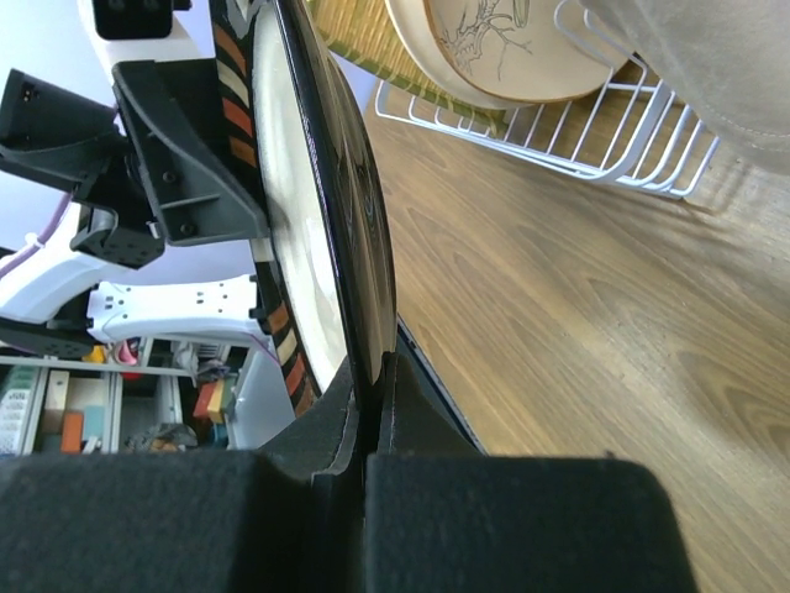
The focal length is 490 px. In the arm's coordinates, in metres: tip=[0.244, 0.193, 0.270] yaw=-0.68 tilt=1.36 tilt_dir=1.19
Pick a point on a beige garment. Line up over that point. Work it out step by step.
Beige garment: pixel (720, 52)
Spot straight below the gripper: (738, 407)
Offset right in the picture ≈ 0.091 m, after correcting for the viewing angle (in raw pixels, the point is left of the landing spot)
Offset up in the picture ≈ 0.079 m
Picture right, in the arm's axes = (cos(yaw), sin(yaw)) = (cos(-0.68), sin(-0.68)) = (0.778, -0.629)
Picture up, in the arm's axes = (-sin(yaw), cos(yaw)) = (0.629, 0.778)
Move = offset right * picture right + offset up * picture up = 0.091 * (0.778, -0.629) + 0.079 * (0.629, 0.778) = (0.120, 0.004) m
Target = tip + move = (0.244, 0.193) + (0.120, 0.004) = (0.364, 0.197) m
Distance to move = sqrt(0.120^2 + 0.004^2) = 0.120 m
Lined up already (within 0.02 m)? 0.120 >= 0.02, so no
